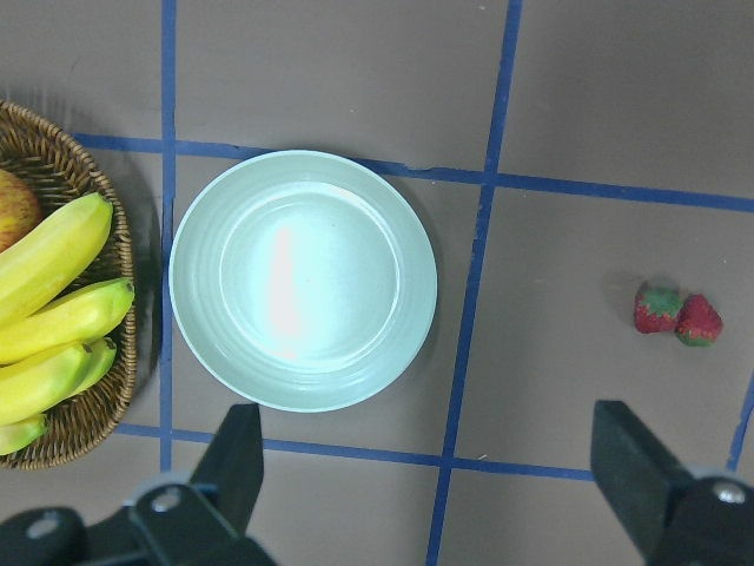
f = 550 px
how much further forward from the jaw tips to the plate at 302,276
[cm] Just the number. 26.5
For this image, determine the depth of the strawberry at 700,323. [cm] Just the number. 40.8
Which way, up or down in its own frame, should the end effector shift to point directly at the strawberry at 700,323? down
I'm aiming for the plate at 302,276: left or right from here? left
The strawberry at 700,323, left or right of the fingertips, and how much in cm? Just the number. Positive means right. 21.6
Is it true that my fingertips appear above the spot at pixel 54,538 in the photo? yes
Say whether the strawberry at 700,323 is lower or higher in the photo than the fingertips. higher
